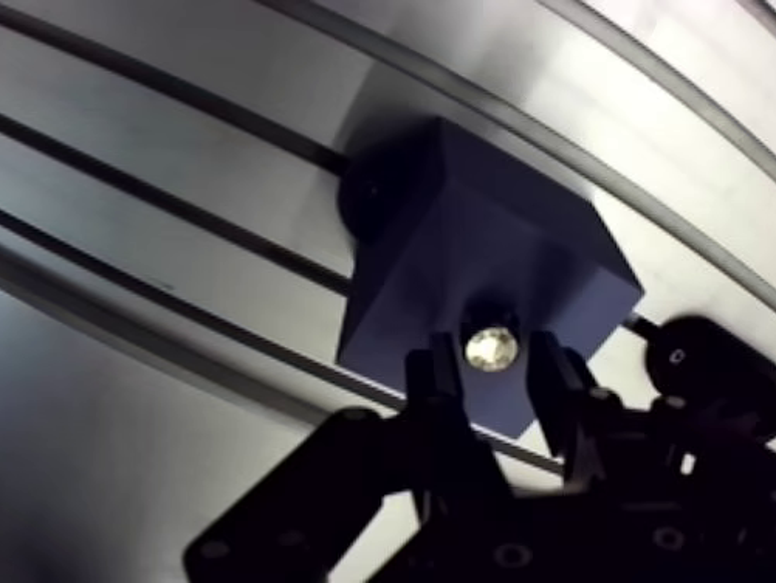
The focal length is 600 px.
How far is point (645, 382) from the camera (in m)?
0.284
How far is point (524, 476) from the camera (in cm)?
32.6
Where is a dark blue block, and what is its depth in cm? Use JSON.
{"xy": [479, 236], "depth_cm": 16.9}
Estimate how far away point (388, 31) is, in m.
0.202
